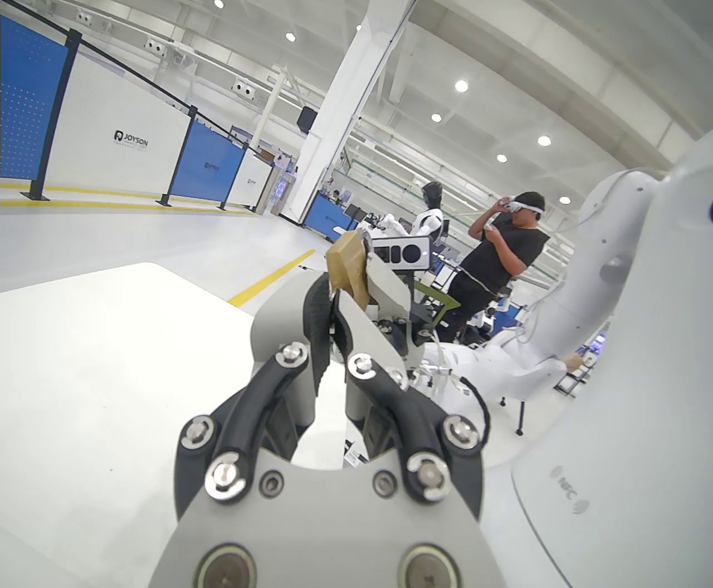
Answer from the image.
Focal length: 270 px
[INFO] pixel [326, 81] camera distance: 513 cm
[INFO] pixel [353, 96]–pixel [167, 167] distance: 250 cm
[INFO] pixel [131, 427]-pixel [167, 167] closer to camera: Pixel [131, 427]
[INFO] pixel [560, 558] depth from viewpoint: 16 cm
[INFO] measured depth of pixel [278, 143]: 566 cm
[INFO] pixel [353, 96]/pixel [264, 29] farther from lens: Pixel [264, 29]
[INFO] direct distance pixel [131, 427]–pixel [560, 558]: 43 cm
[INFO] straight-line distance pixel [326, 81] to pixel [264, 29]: 149 cm
